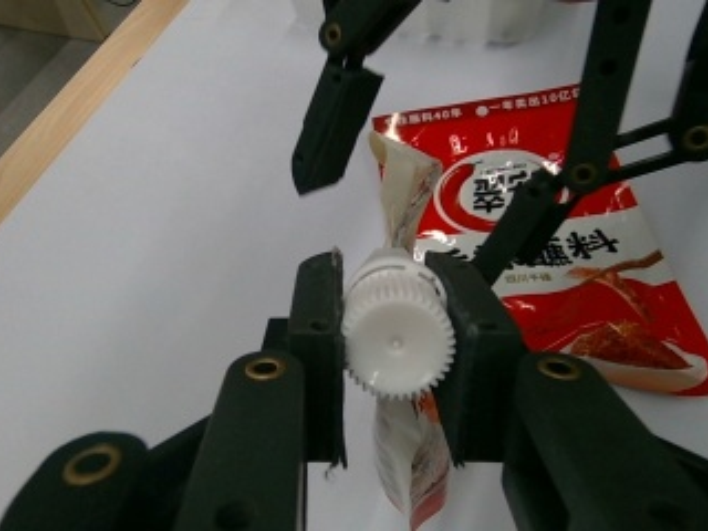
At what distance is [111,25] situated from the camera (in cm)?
152.0

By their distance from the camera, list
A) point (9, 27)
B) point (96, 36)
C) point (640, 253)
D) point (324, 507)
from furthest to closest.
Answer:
point (9, 27), point (96, 36), point (640, 253), point (324, 507)

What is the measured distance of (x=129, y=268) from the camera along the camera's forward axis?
0.337 m

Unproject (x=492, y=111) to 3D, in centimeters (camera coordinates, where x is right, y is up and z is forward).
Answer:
(9.8, 11.0, 34.8)

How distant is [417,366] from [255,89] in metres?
0.377

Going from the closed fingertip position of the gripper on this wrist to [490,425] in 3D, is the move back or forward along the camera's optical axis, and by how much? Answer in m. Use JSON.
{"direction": "back", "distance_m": 0.033}

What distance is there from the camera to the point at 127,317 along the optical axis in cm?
31.8

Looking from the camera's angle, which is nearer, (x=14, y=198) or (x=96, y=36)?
(x=14, y=198)

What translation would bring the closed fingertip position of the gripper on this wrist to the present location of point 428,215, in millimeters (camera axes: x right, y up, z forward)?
(45, 41, 210)

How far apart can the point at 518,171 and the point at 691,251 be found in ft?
0.364

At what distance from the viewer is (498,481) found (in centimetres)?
24.5

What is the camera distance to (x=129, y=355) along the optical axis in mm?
304

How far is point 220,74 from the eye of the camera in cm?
42.7

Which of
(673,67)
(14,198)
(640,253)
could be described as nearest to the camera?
(640,253)

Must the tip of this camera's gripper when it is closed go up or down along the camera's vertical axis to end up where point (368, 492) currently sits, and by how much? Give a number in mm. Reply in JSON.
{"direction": "down", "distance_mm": 110}

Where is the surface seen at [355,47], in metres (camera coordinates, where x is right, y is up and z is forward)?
(0.000, 0.063, 0.138)

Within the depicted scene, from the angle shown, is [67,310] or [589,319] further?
[67,310]

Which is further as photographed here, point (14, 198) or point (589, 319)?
point (14, 198)

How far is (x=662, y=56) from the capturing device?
369 millimetres

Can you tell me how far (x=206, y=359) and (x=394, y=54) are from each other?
29.3cm

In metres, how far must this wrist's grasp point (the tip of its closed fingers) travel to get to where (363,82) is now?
0.068

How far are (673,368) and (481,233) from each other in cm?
12.7

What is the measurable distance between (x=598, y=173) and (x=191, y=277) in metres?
0.268

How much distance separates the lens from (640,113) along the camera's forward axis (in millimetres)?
345

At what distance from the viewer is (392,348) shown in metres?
0.087

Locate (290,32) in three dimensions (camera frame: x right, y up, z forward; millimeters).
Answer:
(-59, 217, 442)
